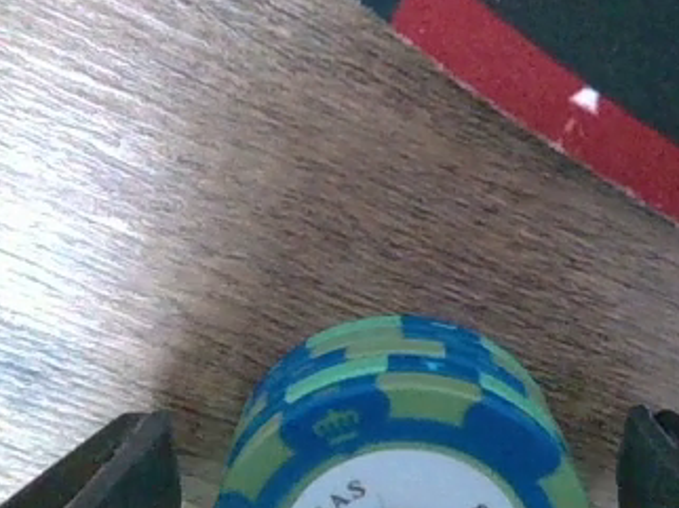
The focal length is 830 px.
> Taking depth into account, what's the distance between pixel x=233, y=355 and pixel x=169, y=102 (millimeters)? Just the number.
31
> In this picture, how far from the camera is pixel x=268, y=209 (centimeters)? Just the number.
9.3
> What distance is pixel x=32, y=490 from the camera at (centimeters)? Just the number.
7.5
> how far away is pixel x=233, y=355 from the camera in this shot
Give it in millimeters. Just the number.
100
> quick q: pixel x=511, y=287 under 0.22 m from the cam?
yes
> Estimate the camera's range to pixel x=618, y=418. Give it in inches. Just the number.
3.9
